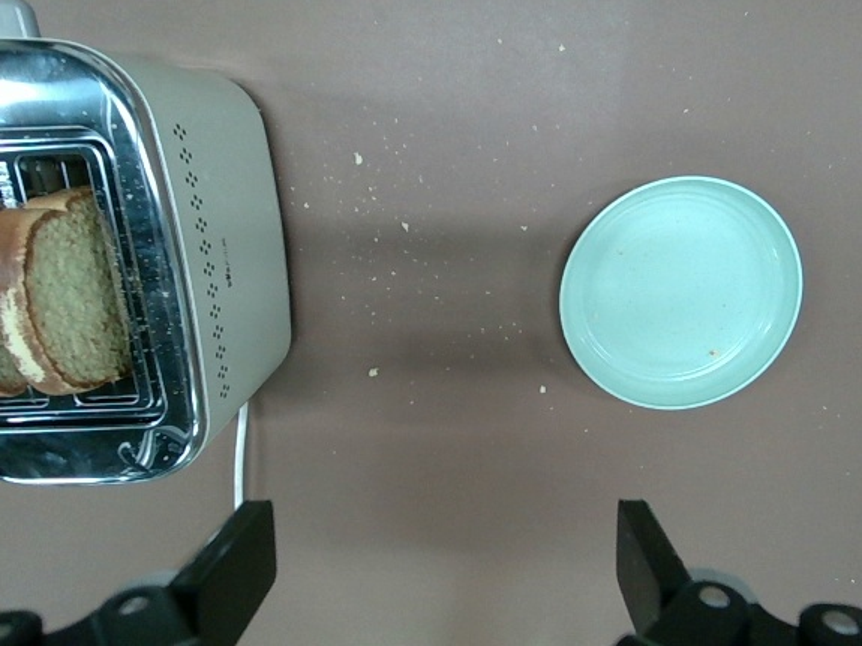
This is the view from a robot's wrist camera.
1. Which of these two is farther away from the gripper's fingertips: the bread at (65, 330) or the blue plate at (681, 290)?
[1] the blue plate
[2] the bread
1
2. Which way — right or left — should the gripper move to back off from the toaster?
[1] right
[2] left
1
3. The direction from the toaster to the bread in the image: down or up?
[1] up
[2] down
2
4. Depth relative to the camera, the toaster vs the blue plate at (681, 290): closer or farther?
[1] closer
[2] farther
1
